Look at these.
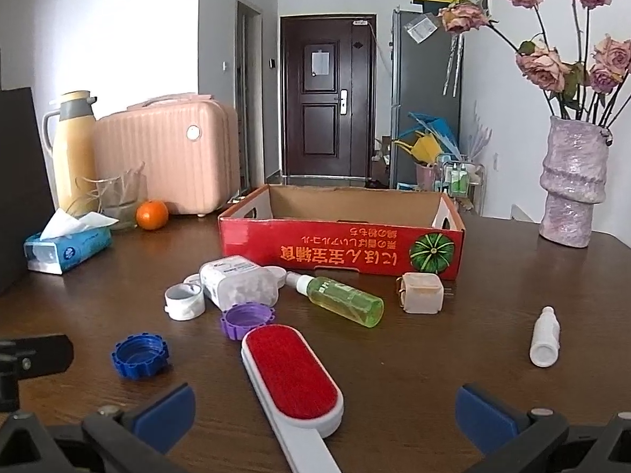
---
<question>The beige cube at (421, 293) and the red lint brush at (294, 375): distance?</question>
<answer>My estimate is 19.2 cm.</answer>
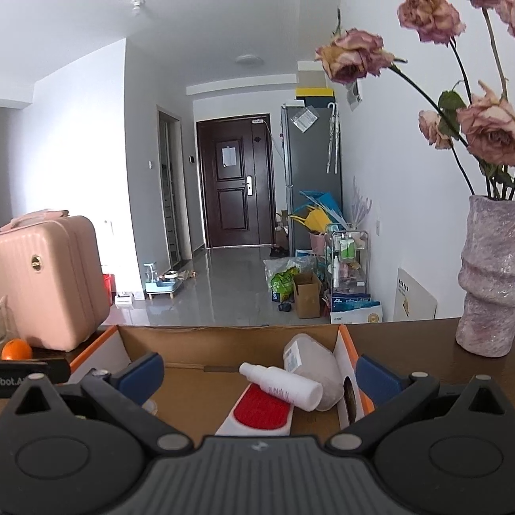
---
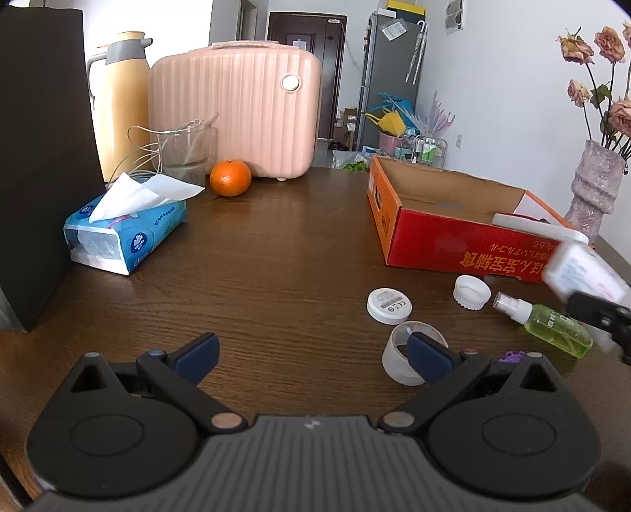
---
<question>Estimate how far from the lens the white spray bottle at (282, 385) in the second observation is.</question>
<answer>Somewhere near 26.8 cm.</answer>
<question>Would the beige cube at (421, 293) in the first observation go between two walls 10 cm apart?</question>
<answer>yes</answer>
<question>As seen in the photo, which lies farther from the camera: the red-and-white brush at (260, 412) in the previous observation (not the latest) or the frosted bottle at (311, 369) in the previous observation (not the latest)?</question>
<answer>The frosted bottle is farther.</answer>
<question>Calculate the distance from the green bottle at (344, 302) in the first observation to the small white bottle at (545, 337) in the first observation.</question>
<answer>My estimate is 20.9 cm.</answer>
